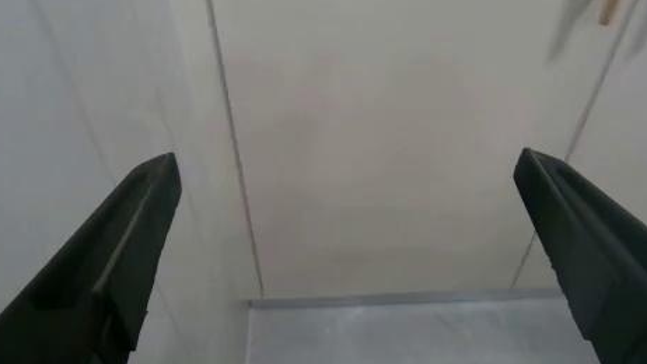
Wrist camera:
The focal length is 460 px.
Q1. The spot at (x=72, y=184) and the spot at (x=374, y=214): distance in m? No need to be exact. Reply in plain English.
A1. About 0.44m, straight-line.

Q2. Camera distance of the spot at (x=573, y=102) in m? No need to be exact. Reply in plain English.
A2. Roughly 0.51m from the viewpoint.

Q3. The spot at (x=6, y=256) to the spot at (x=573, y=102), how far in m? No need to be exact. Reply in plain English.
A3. About 0.54m apart.

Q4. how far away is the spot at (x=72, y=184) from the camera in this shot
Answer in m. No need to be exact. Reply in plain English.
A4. It's 0.23m away.

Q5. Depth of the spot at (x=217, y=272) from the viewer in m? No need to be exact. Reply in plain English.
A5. It's about 0.55m away.

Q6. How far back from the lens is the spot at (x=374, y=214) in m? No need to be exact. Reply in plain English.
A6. I'd estimate 0.63m.

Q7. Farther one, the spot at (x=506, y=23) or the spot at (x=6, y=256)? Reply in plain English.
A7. The spot at (x=506, y=23) is further away.

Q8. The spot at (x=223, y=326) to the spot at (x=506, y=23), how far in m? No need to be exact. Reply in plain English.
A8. Roughly 0.48m in a straight line.

